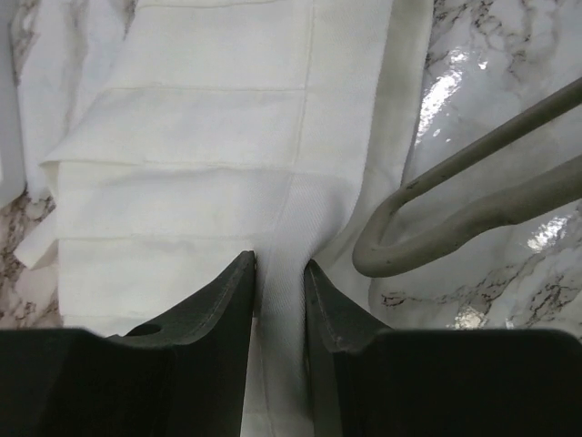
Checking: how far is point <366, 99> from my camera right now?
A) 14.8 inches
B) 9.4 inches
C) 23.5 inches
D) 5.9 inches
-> D) 5.9 inches
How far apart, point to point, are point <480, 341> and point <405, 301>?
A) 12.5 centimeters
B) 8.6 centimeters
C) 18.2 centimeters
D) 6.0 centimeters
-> C) 18.2 centimeters
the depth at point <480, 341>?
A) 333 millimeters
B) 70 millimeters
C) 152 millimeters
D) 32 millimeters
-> D) 32 millimeters
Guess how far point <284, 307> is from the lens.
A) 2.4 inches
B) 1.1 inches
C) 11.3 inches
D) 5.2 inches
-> D) 5.2 inches
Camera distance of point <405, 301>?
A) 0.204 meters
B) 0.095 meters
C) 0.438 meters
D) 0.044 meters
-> A) 0.204 meters
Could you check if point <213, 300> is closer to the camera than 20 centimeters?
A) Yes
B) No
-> A) Yes
